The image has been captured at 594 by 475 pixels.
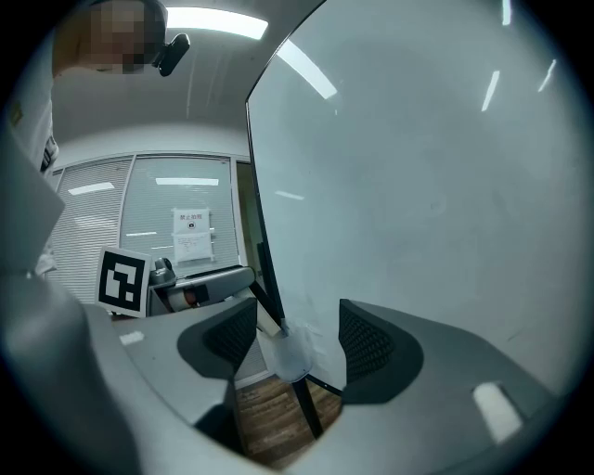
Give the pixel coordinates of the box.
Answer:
(292,355)

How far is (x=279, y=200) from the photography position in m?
0.260

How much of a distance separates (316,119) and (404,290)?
9.81 inches

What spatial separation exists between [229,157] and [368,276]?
70.36 inches

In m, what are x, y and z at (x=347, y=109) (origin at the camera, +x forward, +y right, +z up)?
(0.135, 0.063, 0.158)

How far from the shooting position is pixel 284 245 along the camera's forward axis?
260 millimetres

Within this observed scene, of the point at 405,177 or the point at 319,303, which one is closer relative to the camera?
the point at 405,177

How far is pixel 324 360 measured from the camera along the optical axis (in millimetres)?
197

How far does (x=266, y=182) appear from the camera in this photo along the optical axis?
0.962ft

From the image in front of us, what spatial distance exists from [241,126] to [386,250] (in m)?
2.286

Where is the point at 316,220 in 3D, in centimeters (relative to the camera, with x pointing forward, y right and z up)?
(19.5, 2.6, 2.2)

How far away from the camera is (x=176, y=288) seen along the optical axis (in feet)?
0.395

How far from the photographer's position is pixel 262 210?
0.317m

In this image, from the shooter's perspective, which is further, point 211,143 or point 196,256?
point 211,143

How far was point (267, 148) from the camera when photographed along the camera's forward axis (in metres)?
0.284

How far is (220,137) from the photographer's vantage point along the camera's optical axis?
138.2cm

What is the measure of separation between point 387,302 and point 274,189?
0.262m

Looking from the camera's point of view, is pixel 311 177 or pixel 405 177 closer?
pixel 405 177
